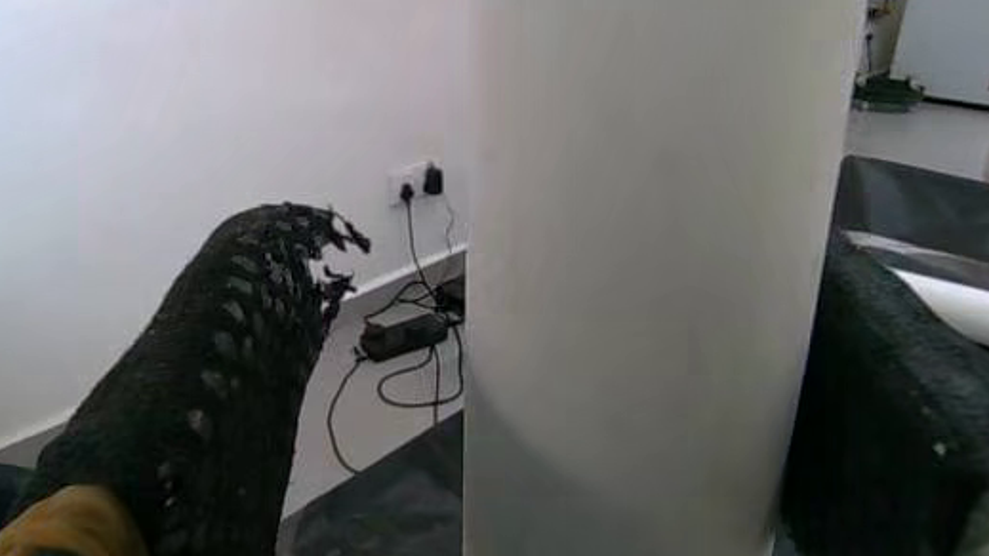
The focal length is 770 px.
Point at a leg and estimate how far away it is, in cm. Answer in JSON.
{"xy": [671, 223], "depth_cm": 6.2}
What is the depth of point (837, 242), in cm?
7.8
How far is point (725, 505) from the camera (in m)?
0.071
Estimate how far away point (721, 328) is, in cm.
6.4
